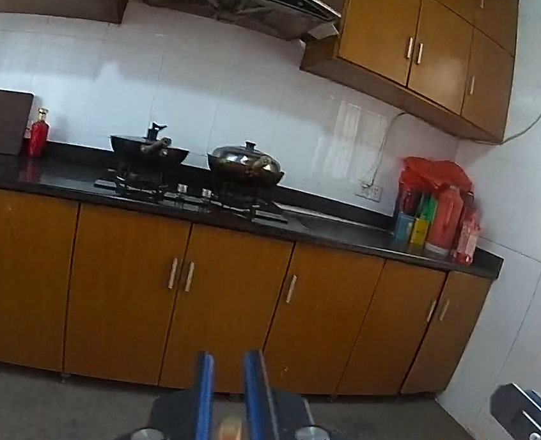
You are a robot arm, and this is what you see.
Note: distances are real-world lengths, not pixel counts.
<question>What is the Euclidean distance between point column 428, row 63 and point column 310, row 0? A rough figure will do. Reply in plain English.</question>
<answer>I'd say 0.7 m.</answer>
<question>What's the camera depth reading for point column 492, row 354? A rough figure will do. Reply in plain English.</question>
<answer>Its depth is about 1.7 m.</answer>
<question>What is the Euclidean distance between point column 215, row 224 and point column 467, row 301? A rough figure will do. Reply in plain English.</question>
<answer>Approximately 1.3 m.</answer>
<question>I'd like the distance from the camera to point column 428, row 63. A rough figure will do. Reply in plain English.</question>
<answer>It's 1.7 m away.</answer>
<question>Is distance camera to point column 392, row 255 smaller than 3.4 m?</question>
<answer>Yes.</answer>
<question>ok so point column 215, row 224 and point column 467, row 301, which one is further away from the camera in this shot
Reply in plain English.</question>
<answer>Point column 467, row 301 is further away.</answer>
